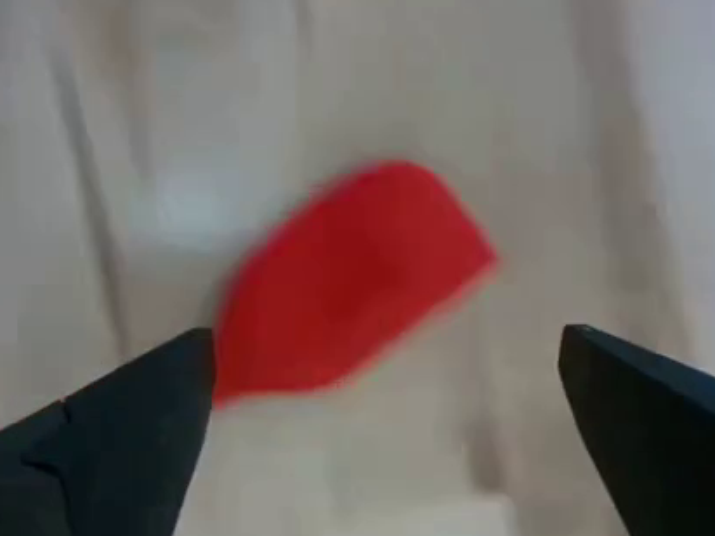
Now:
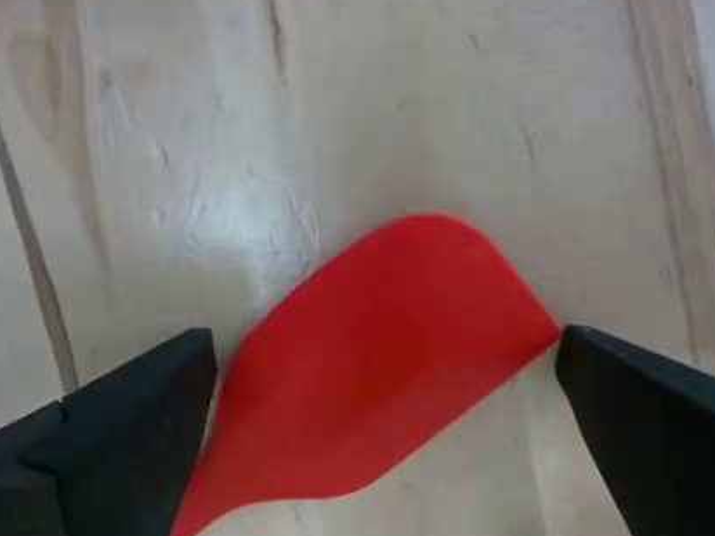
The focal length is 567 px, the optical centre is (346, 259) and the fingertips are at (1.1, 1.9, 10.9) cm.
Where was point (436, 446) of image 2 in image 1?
[402, 352]
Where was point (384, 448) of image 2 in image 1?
[359, 353]
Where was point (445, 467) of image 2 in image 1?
[411, 369]
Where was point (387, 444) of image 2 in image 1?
[362, 350]
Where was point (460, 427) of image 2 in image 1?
[421, 337]
